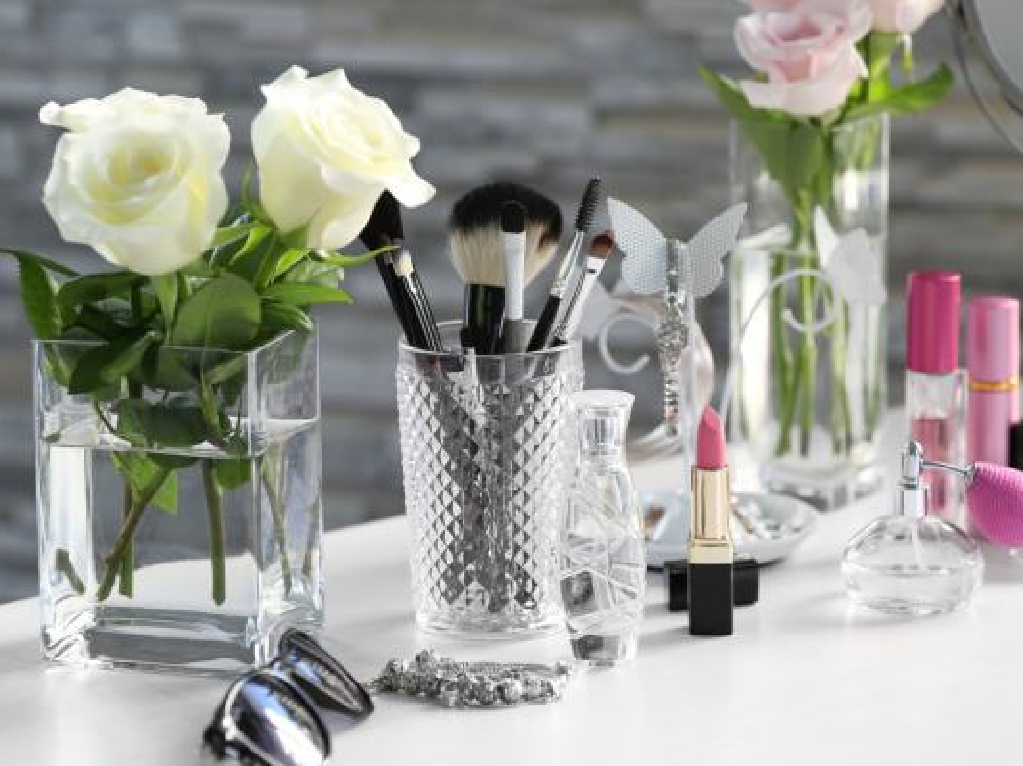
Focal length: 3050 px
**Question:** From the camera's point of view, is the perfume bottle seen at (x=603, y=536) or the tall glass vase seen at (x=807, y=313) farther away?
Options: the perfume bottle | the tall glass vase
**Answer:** the tall glass vase

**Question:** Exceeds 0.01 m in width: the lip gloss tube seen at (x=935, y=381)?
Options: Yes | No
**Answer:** Yes

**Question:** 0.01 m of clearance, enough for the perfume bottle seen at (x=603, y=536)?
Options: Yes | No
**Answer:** No

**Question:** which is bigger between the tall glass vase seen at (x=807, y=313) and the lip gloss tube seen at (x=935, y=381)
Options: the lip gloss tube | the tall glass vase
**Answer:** the tall glass vase

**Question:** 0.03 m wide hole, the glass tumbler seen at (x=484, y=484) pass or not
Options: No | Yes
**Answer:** No

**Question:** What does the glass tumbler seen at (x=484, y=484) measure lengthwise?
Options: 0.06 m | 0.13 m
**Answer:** 0.13 m

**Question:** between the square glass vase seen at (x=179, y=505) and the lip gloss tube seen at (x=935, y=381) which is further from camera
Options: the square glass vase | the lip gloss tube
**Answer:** the lip gloss tube

